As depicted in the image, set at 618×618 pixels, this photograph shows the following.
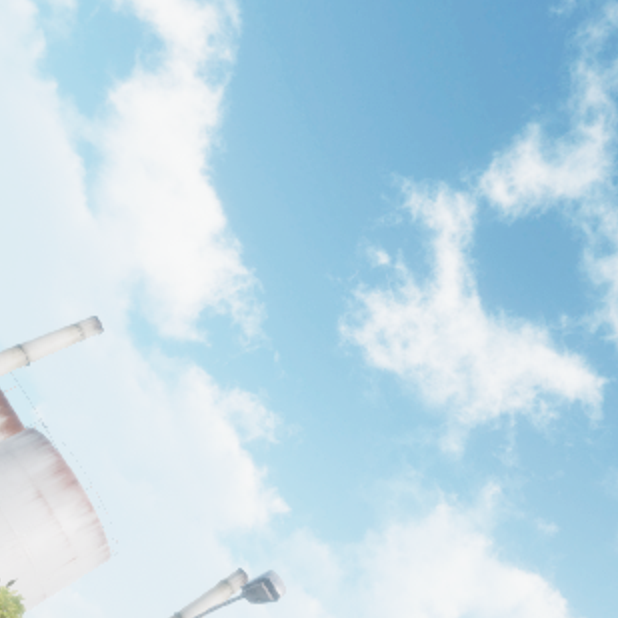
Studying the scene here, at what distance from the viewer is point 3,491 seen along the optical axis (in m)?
46.0

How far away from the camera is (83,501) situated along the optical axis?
48.0 meters

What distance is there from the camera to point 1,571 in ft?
144

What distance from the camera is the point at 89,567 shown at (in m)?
49.5

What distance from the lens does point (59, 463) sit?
159 feet
